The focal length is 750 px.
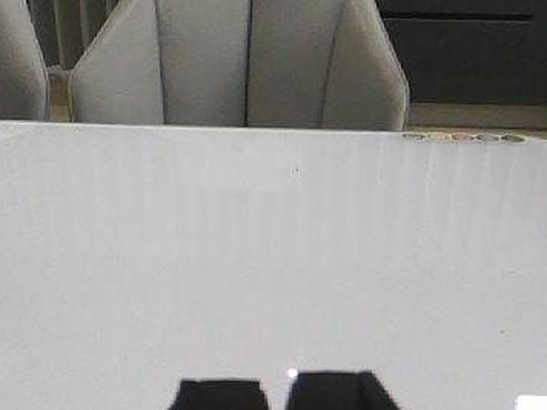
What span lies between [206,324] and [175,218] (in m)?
0.171

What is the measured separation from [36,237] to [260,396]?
0.521m

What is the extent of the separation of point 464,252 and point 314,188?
16.8 cm

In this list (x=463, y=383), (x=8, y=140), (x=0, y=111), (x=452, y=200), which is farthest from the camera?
(x=0, y=111)

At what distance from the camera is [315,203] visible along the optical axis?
68.2 cm

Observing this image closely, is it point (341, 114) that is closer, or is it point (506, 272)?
point (506, 272)

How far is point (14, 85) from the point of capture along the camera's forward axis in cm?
106.5

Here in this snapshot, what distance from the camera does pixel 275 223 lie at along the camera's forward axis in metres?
0.638

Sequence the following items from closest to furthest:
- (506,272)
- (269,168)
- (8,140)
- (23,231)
(506,272) < (23,231) < (269,168) < (8,140)

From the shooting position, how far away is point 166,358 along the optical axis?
45.3 cm

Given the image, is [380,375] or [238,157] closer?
[380,375]

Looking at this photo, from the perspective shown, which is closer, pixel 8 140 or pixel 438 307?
pixel 438 307

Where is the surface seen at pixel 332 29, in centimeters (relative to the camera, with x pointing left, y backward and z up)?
(-8.6, -110.9, 25.4)

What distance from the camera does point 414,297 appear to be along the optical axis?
53.2 centimetres

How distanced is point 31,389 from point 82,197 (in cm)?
28.2

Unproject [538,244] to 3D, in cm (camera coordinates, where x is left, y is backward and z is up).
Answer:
(-21.4, -61.7, -3.2)

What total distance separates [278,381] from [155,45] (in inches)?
31.29

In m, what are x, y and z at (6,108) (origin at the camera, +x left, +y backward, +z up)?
(0.380, -1.079, 0.138)

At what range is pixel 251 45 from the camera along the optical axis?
1.160m

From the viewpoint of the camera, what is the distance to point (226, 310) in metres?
0.506

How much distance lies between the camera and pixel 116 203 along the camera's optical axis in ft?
2.191

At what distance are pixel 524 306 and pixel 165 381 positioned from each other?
0.256 m

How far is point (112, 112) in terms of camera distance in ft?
3.595
